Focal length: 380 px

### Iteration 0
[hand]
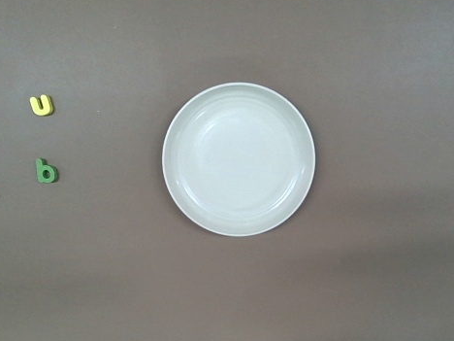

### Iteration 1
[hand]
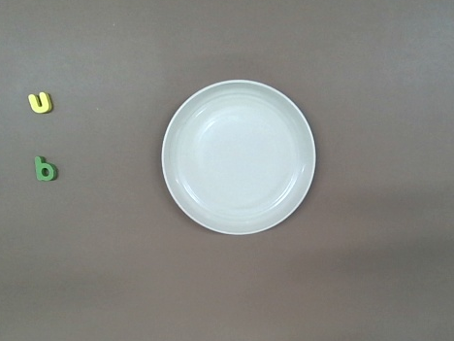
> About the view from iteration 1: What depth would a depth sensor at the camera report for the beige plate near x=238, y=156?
50.4 cm
